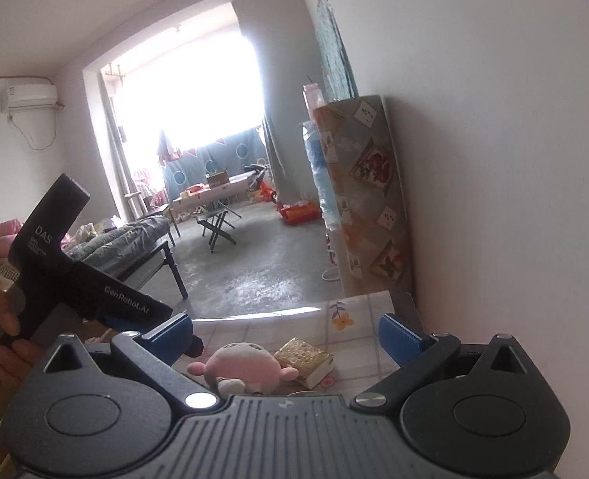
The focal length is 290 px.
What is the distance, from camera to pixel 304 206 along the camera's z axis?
2.466 metres

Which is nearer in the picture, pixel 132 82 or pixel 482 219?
pixel 482 219

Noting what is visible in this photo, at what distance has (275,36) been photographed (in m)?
2.182

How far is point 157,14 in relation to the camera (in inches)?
83.79

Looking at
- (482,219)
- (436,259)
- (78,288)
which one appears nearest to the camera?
(78,288)

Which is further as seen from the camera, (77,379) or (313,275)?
(313,275)

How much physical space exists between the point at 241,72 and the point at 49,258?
3829mm

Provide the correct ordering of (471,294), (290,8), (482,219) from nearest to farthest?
(482,219) < (471,294) < (290,8)

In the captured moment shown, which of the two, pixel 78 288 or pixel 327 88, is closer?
pixel 78 288

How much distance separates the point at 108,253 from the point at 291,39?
89.94 inches

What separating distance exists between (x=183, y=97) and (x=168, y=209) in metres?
1.715

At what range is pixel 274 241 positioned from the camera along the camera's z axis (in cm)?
220.1

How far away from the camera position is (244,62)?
10.555 feet

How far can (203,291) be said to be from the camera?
170.2 centimetres

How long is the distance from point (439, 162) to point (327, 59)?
1654 millimetres

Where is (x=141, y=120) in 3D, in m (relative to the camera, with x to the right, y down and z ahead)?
(-2.127, -1.680, 3.452)

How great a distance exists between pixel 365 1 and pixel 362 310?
0.739 metres

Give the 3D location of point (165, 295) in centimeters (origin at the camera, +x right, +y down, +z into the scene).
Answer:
(-84.7, 36.4, 176.7)

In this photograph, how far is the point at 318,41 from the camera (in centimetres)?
187.5

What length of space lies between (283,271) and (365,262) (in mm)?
867

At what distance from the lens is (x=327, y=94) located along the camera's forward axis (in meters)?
2.225

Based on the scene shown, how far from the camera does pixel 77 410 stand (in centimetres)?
4.1

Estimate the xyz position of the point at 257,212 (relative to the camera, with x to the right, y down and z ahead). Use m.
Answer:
(-0.402, -0.287, 3.149)
